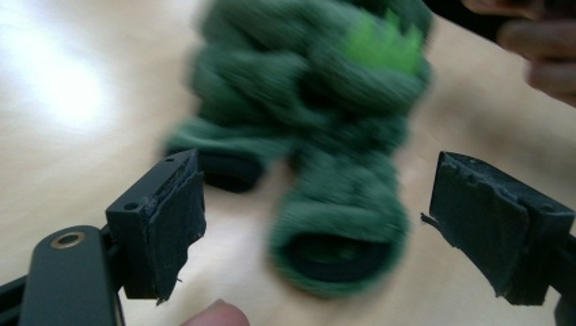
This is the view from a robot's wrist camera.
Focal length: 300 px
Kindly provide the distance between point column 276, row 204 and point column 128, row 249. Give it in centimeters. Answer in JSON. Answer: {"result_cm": 9.8}
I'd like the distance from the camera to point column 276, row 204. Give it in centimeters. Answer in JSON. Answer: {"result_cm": 15.9}
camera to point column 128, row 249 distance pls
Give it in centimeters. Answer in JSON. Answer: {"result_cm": 6.5}
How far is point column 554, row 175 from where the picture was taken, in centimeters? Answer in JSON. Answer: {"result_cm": 22.5}
